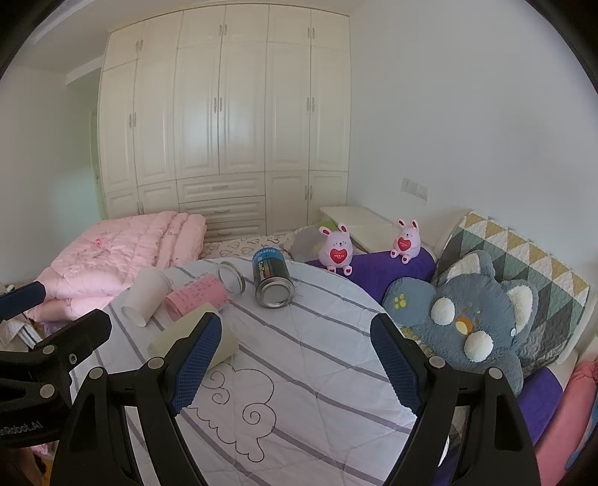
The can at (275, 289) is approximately 6 cm in width.
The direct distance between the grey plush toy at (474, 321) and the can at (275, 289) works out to 59 cm.
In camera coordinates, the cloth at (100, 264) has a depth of 76 cm.
